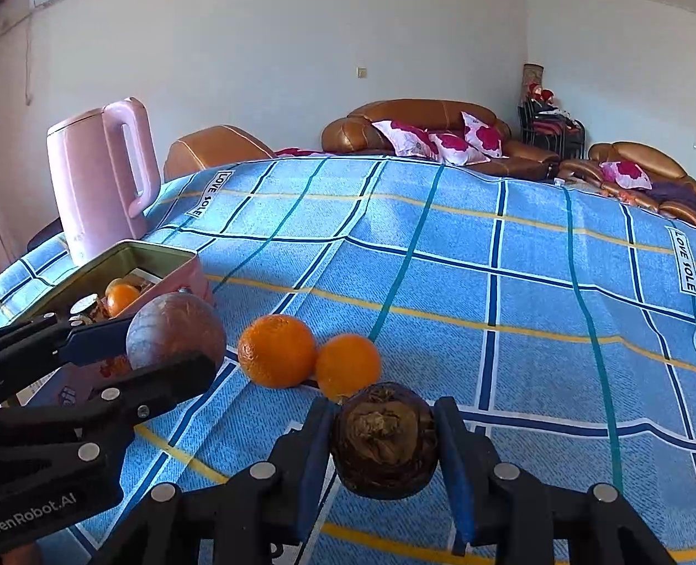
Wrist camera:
The spot at [485, 416] is how far from the camera (m)?
=> 0.159
Tell which is farther away: the spot at [373, 244] or the spot at [142, 433].
=> spot at [373, 244]
Find the distance between the spot at [204, 239] and the camera. In m, please.
=> 0.387
